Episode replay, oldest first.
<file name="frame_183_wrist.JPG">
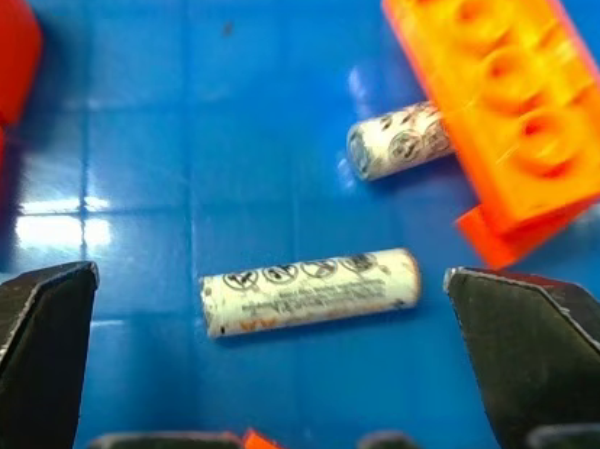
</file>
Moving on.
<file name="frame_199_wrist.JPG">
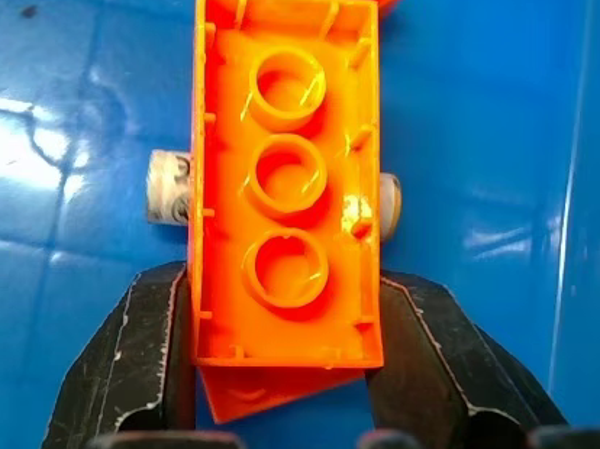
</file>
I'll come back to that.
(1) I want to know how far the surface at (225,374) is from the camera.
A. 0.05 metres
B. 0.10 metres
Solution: B
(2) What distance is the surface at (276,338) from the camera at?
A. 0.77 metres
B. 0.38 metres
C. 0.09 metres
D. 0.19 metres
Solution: C
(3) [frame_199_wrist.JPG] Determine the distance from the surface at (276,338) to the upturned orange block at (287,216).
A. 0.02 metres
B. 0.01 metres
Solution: A
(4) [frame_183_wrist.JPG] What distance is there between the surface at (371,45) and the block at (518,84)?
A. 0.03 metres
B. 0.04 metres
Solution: B
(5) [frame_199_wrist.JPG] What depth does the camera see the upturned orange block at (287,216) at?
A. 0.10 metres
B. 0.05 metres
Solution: A
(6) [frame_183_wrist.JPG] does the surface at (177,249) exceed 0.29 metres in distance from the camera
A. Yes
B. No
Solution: B
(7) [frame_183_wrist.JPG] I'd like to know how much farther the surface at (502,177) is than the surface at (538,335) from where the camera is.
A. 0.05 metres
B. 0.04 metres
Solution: B
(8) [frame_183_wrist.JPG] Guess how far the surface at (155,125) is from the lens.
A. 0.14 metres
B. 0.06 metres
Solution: A
